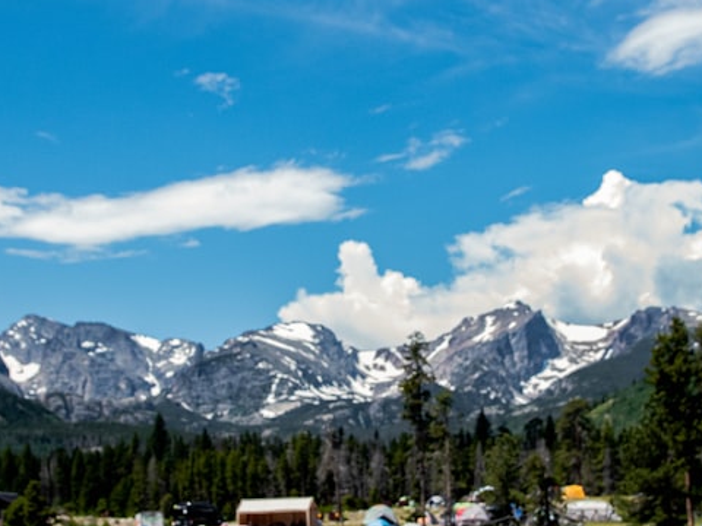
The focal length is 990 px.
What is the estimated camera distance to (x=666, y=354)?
53151 millimetres

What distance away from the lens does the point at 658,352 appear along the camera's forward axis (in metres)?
53.5

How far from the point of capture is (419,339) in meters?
60.5

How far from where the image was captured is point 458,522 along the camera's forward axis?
245 ft

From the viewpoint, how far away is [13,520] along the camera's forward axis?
7005cm

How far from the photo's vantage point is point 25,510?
70.0 m

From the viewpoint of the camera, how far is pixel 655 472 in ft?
191
